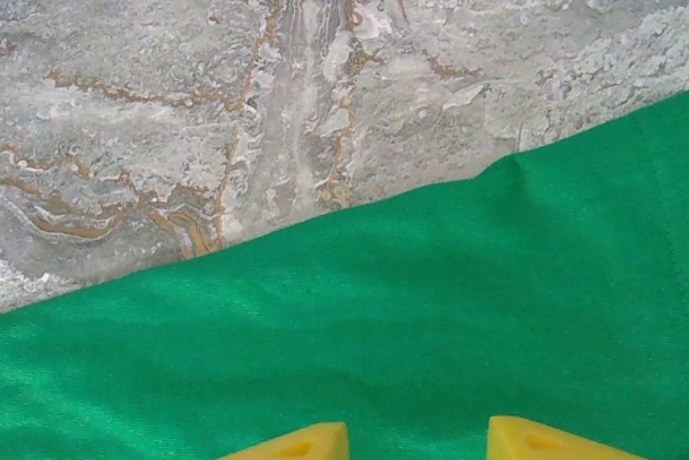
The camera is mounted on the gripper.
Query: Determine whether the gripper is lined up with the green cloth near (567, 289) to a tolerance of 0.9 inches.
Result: No.
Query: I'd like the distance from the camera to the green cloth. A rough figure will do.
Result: Seen from the camera, the green cloth lies at a depth of 6 inches.
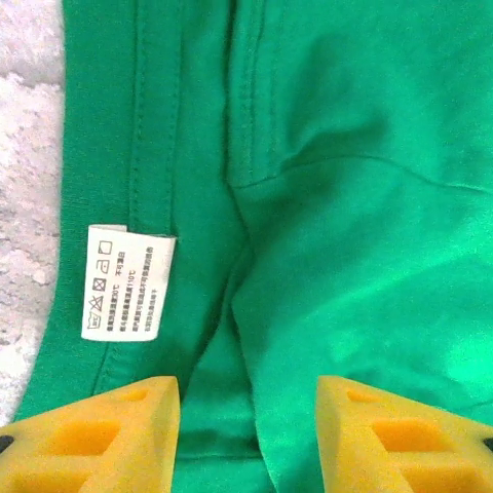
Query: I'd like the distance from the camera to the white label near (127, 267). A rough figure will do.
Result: Seen from the camera, the white label near (127, 267) lies at a depth of 4 inches.
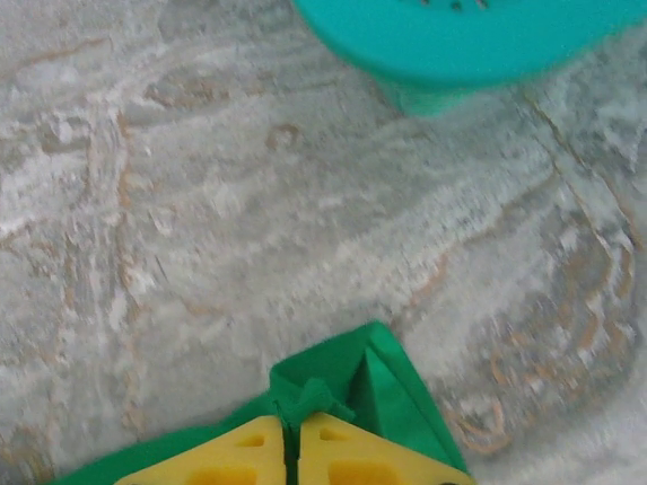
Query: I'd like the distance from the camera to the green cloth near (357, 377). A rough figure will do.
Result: Seen from the camera, the green cloth lies at a depth of 7 inches.
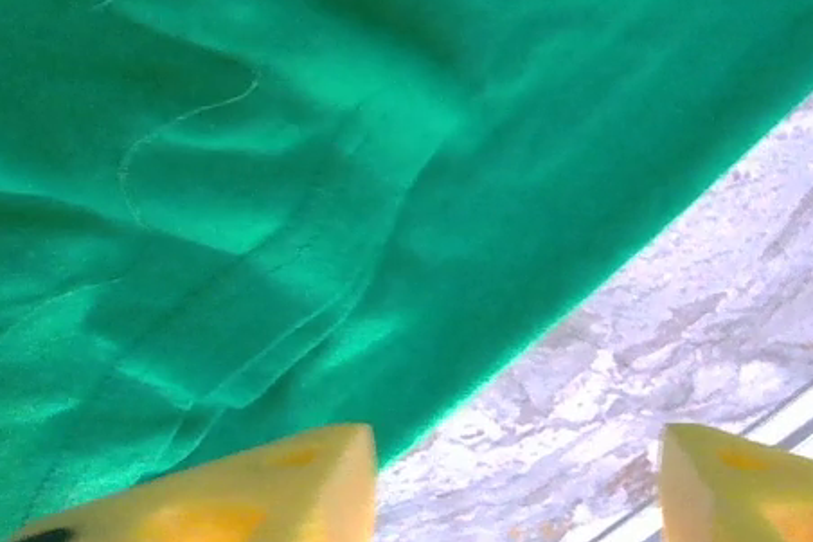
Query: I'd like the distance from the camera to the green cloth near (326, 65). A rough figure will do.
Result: Seen from the camera, the green cloth lies at a depth of 6 inches.
